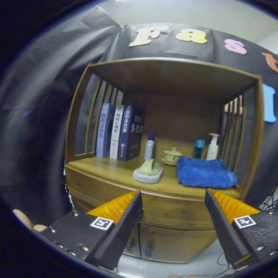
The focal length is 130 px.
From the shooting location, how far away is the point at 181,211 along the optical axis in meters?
0.246

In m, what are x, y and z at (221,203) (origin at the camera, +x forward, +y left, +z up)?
(0.087, -0.074, -0.073)

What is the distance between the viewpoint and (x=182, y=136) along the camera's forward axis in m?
0.589

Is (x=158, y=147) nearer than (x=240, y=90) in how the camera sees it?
No

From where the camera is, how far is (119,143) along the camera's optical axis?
51.9 centimetres

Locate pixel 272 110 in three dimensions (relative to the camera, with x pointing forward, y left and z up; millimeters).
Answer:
(431, -802, 235)

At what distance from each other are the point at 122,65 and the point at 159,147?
0.459 metres

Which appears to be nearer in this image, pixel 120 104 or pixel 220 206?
pixel 220 206

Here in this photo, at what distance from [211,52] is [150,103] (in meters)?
0.603

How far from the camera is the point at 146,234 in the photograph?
28.1 centimetres

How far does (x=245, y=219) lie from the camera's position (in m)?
0.045

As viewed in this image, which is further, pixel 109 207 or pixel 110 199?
pixel 110 199

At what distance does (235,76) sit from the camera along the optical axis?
0.243m

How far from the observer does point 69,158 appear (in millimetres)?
386

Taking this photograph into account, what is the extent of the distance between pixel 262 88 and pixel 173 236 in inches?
21.77

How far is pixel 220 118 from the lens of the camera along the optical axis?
1.683ft

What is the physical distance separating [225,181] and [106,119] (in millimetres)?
493

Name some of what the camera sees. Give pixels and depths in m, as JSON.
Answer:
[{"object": "countertop", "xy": [110, 166], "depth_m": 0.429}]
